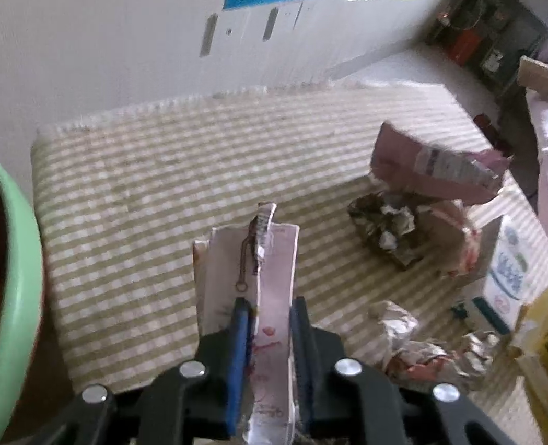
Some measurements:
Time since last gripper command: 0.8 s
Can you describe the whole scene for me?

A beige and whitish checked cloth or mat with a frayed edge lies next to a pale wall or panel. Crumpled wrappers and a small white and blue box are gathered on the right, and part of a green rounded rim shows at the left edge. Dark gripper fingers come in from the bottom, around a pinkish piece of packaging.

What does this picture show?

A dark gripper reaches over a checked cloth or mat scattered with crumpled wrappers and small packages, with a pinkish piece of packaging between its fingers.

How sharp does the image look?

It looks rather soft and slightly blurry.

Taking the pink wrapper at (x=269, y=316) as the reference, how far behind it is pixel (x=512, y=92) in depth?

About 151.1 centimeters

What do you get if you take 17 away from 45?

28

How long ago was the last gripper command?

It was 0.8 s ago.

